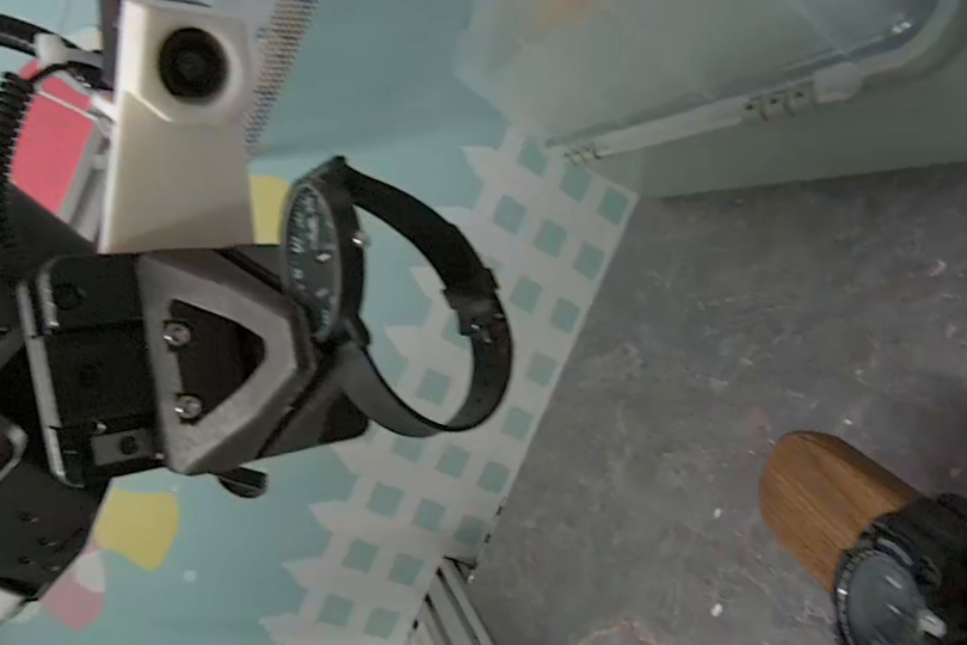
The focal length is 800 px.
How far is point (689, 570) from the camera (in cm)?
52.6
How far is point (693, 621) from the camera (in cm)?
50.3
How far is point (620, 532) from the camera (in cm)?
60.7
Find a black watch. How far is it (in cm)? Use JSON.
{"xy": [332, 196], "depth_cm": 20.4}
